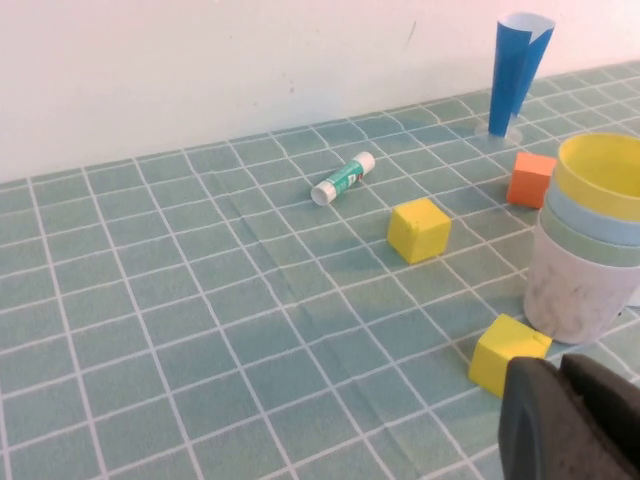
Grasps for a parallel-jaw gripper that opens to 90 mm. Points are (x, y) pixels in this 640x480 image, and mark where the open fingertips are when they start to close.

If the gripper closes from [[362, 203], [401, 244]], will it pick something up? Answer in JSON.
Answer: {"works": false, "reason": "finger_hits_object"}

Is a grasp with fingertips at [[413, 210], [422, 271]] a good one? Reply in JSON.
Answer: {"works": true}

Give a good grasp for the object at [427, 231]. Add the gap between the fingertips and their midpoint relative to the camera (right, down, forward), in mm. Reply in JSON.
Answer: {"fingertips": [[387, 217], [451, 263]], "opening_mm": 74, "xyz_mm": [80, -8, 502]}

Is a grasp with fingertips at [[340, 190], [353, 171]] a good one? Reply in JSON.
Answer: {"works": false, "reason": "too_narrow"}

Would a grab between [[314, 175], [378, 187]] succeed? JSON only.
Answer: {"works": true}

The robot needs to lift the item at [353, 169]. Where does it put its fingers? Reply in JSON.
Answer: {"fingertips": [[325, 175], [365, 189]]}

